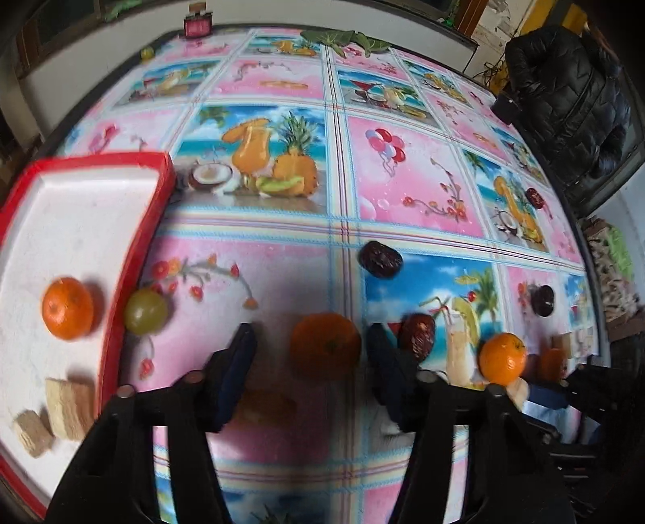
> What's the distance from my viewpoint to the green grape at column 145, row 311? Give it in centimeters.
10.4cm
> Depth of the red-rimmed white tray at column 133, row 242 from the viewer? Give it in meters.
0.105m
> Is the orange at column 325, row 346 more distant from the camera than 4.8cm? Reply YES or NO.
YES
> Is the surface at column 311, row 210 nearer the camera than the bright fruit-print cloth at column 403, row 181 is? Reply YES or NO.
YES
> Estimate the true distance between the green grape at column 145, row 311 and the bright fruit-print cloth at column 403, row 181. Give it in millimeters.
204mm
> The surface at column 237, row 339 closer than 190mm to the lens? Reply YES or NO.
YES
